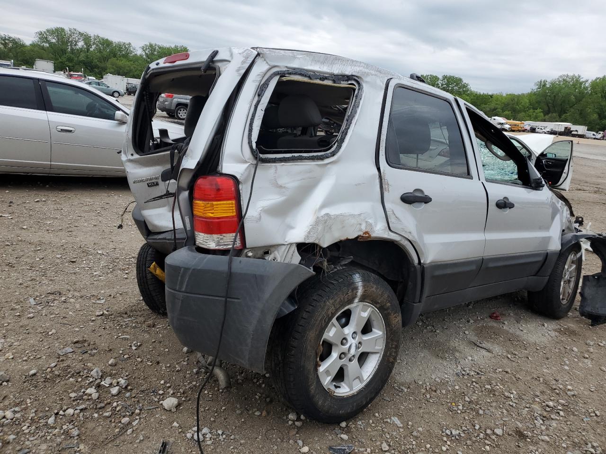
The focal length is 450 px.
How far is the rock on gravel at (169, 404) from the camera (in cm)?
251.0
